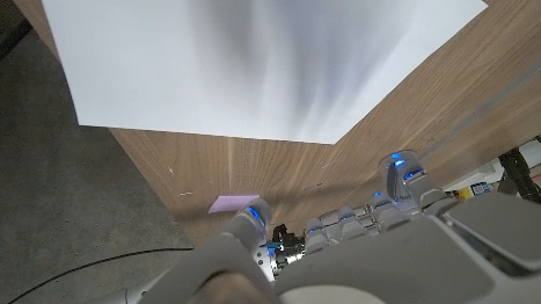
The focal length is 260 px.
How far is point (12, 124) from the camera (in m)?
0.85
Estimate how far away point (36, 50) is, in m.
0.94
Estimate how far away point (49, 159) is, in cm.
85.8
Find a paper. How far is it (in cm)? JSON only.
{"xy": [240, 43], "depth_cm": 19.0}
